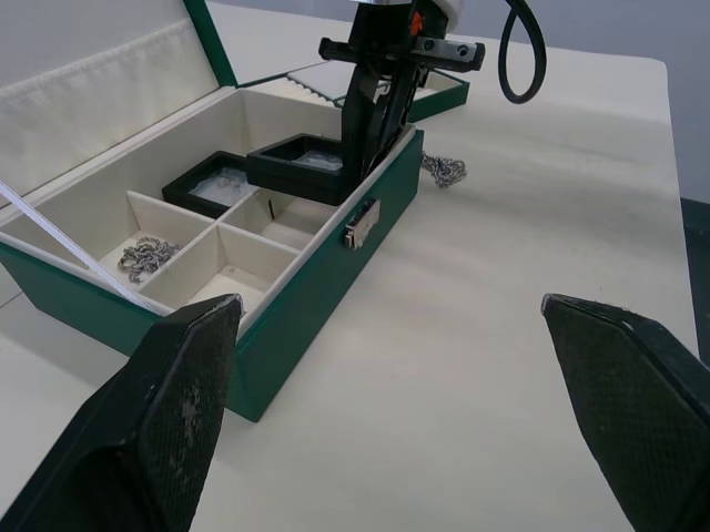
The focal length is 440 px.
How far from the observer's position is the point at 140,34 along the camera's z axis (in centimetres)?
29.6

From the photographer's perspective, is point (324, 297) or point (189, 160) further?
point (189, 160)

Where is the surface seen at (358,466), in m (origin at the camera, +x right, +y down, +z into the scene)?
(0.002, 0.093, 0.199)

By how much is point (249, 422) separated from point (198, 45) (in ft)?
0.95

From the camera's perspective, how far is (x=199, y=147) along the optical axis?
33.3 cm

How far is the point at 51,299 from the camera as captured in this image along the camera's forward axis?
232mm

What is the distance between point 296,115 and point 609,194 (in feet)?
0.86

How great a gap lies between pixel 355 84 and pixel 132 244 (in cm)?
18.4

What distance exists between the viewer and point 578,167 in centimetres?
38.0

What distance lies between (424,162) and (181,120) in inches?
7.76

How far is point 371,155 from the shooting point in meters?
0.28

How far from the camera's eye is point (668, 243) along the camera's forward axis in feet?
1.01

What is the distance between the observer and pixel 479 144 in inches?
16.07

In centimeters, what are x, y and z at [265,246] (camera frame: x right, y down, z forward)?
(-5.1, -1.0, 25.1)

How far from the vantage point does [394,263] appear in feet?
0.97

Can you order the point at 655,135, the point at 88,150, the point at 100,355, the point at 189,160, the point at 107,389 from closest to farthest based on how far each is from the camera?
the point at 107,389 < the point at 100,355 < the point at 88,150 < the point at 189,160 < the point at 655,135

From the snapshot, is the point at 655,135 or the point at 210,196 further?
the point at 655,135

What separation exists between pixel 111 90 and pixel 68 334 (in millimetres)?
161

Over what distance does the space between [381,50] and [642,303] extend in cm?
22.6

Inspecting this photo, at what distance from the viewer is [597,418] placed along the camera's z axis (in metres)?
0.08

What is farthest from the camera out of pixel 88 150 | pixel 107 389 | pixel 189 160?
pixel 189 160

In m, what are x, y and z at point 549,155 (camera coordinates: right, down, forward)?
(0.179, -0.099, 0.394)

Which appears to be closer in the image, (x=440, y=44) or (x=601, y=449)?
(x=601, y=449)
